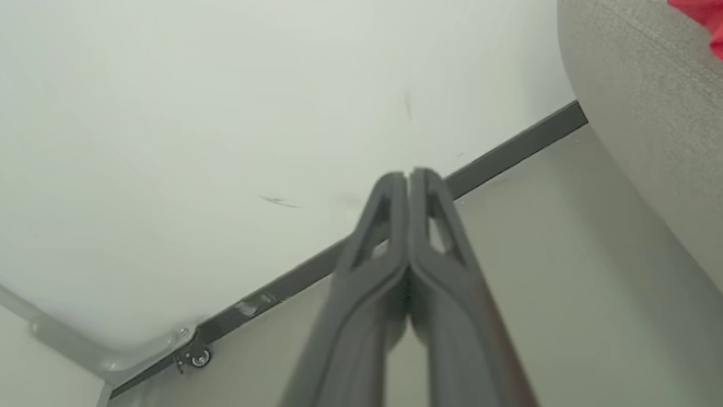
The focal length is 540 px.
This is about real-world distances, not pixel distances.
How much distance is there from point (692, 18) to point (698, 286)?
1.256ft

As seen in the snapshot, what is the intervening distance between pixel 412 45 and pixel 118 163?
0.484 meters

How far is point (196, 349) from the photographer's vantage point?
105.7 centimetres

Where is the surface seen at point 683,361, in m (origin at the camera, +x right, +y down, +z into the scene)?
(0.322, 0.158, 0.538)

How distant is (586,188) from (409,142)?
0.884ft

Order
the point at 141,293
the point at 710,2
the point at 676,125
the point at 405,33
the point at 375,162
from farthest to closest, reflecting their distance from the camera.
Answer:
1. the point at 141,293
2. the point at 375,162
3. the point at 405,33
4. the point at 676,125
5. the point at 710,2

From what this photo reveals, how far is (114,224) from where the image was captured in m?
0.918

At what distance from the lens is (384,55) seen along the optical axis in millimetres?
751

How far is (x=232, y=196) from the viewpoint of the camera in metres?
0.896

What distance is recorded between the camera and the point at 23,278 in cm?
98.3

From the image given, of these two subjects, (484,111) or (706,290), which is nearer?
(706,290)

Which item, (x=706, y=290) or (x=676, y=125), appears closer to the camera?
(x=676, y=125)

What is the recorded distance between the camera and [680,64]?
31.2cm

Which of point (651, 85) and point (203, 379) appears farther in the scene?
point (203, 379)

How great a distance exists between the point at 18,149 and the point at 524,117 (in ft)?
2.530

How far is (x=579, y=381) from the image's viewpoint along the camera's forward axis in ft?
1.950

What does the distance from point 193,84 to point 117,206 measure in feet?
0.875

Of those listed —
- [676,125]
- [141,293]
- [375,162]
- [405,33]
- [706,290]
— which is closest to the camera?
[676,125]

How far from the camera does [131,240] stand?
0.942 metres

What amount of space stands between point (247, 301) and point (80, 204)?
341 mm

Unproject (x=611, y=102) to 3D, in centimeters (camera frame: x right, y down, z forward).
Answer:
(20.1, -8.1, 42.5)

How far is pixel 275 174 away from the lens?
34.33 inches

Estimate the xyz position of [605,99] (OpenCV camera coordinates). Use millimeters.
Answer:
(202, -86, 438)
